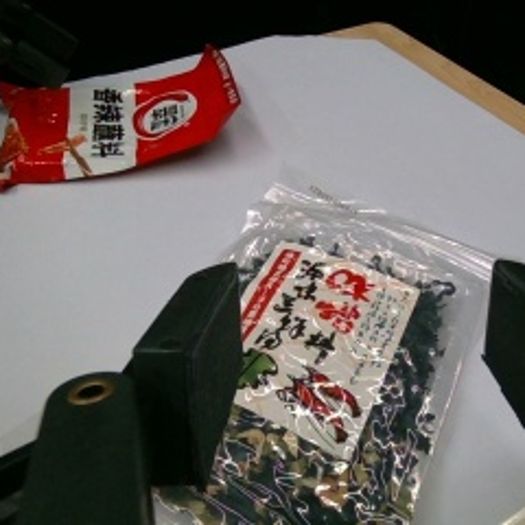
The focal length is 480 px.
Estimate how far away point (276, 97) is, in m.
0.49
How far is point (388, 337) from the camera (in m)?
0.27
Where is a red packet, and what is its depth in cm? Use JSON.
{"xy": [86, 132], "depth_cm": 42.4}
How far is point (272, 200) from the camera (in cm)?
37.5
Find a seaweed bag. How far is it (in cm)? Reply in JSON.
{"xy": [366, 289], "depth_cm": 29.8}
